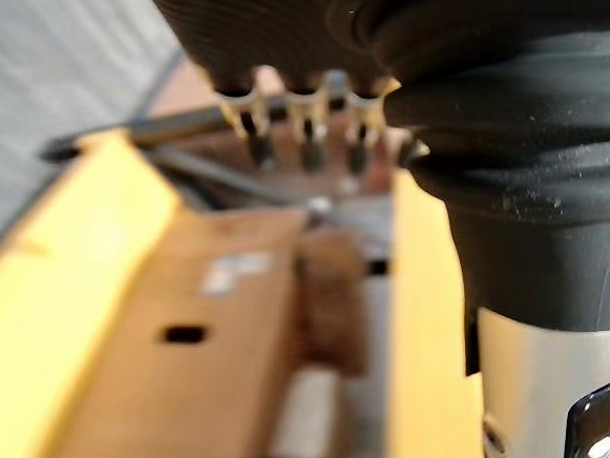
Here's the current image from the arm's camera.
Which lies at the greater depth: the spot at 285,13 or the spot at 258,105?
The spot at 258,105.
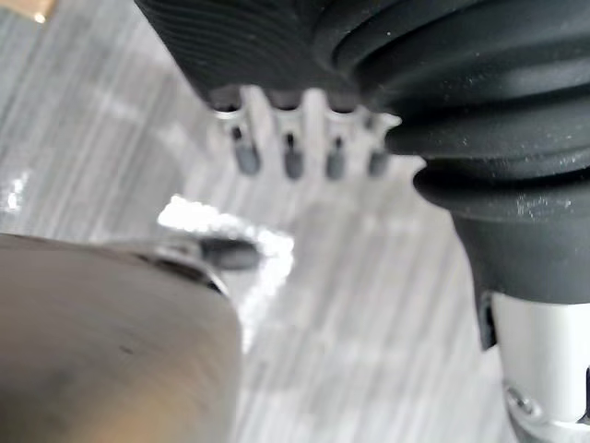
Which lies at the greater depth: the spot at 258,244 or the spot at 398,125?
The spot at 258,244.
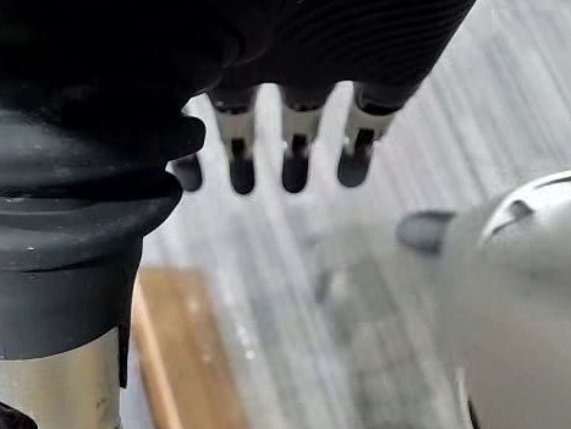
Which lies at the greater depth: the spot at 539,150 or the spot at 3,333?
The spot at 539,150.
